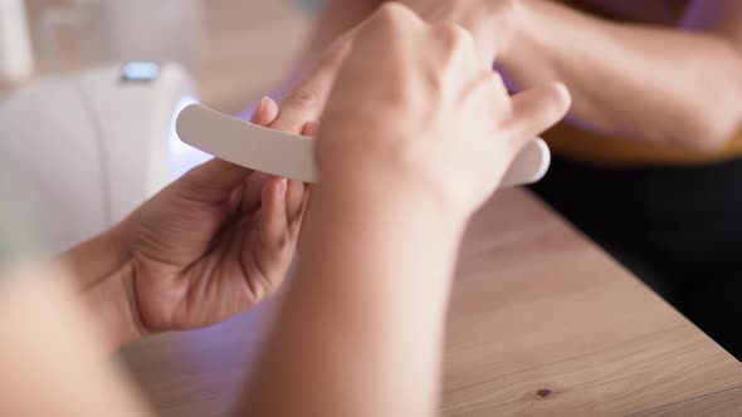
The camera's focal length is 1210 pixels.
Q: how big is the curved nail file at pixel x=302, y=147 lengthwise
Answer in a sentence.
A: At its longest, the curved nail file at pixel x=302, y=147 measures roughly 17.2 centimeters.
Q: Tell me if the curved nail file at pixel x=302, y=147 would slide into a 3 centimeters opening without touching the sides.
A: yes
Q: For this image, determine the depth of the curved nail file at pixel x=302, y=147. Answer in a sentence.
A: In camera coordinates, the curved nail file at pixel x=302, y=147 has a depth of 55.8 centimeters.
